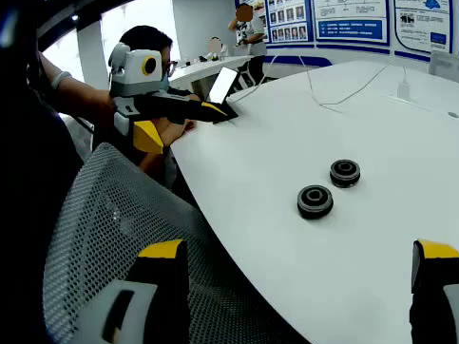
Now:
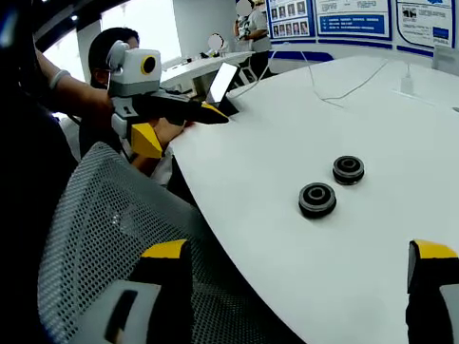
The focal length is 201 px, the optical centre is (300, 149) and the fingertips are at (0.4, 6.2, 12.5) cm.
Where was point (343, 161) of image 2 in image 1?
[340, 164]
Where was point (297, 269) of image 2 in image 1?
[296, 267]
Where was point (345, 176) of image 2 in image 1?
[342, 179]
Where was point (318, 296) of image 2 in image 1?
[317, 293]
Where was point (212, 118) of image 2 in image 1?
[213, 116]
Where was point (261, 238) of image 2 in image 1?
[261, 239]
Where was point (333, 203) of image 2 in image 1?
[330, 205]
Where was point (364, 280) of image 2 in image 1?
[361, 278]
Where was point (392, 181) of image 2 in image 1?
[387, 183]
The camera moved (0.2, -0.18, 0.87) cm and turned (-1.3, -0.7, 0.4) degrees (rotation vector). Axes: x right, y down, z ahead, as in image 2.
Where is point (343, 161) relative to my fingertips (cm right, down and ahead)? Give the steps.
Same point in image 1: (340, 164)
Lens distortion: small
With the camera's turn undone = (340, 164) rotated by (1.3, 0.7, -0.4) degrees = (343, 159)
Shift in y = 159 - 161 = -2 px, too small to triangulate
Depth by eye: about 26.6 cm
Right of the camera = (x - centre x) * depth / focal length = (343 - 300) * 26.6 / 201 = 5.7 cm
Down from the camera = (y - centre y) * depth / focal length = (161 - 149) * 26.6 / 201 = 1.6 cm
From the fingertips = (right, down, depth) - fingertips = (5.7, 1.6, 26.6) - (0.4, 6.2, 12.5) = (5.3, -4.6, 14.1) cm
Between the fingers? no
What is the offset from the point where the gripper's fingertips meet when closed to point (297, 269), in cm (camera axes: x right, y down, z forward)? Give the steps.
Same point in image 1: (296, 267)
Lens distortion: too large to triangulate
Depth by eye: about 16.8 cm
Right of the camera: about -0.2 cm
Down from the camera: about 11.4 cm
From the fingertips = (right, down, depth) - fingertips = (-0.2, 11.4, 16.8) - (0.4, 6.2, 12.5) = (-0.6, 5.2, 4.3) cm
Between the fingers? no
